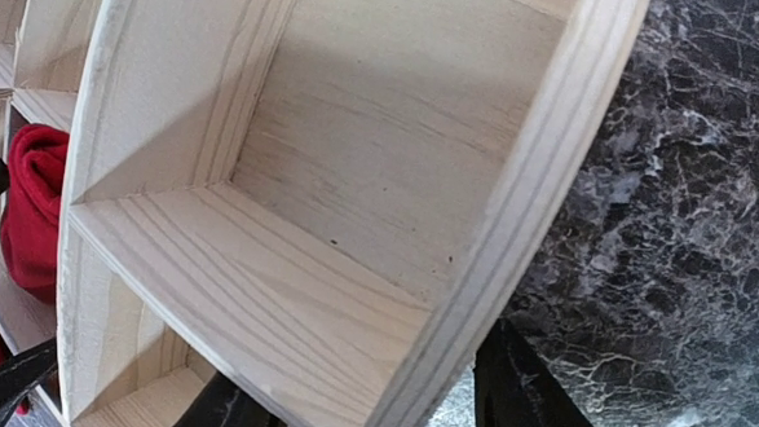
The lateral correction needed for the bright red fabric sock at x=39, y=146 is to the left.
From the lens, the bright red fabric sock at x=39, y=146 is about eight centimetres away.
